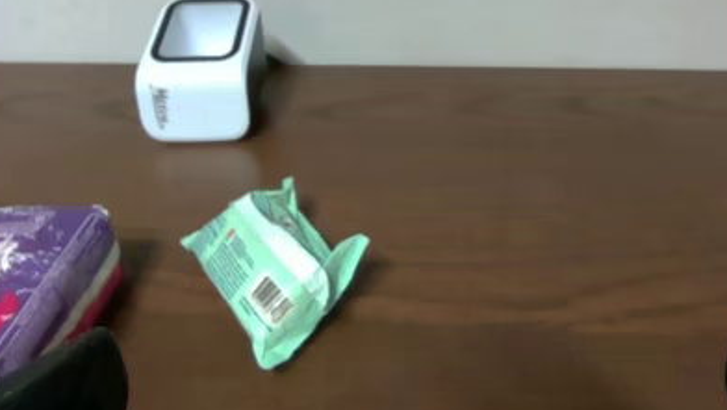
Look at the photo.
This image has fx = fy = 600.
> Which object lies further away from the lens, the point at (269, 277) or the point at (114, 65)?
The point at (114, 65).
> Give the depth of the point at (357, 242) relative to the camera.
Roughly 32.7 centimetres.
> I want to know how far the point at (19, 268) is from the camera.
Roughly 29.5 centimetres.
